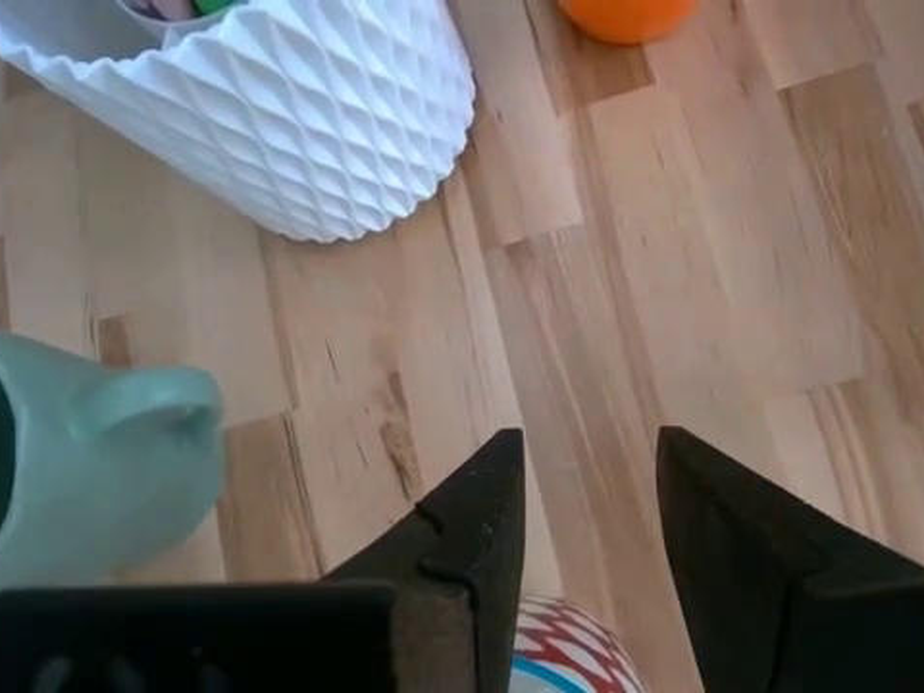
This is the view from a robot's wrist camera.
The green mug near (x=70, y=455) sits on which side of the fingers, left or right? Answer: left
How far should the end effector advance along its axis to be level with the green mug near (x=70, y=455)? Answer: 5.7 cm
